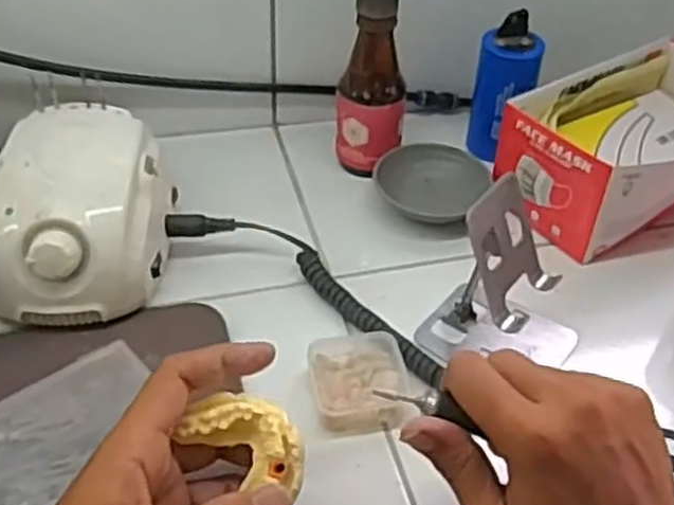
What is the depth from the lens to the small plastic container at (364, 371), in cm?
50.6
